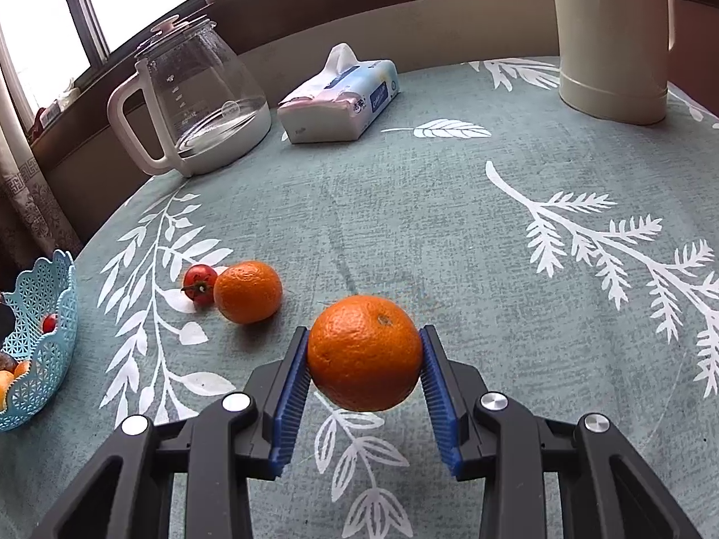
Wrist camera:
The distance between the lens and the cherry tomato near 199,282 is 212 millimetres.
The real-world width of the orange near 366,360 is close to 36 millimetres.
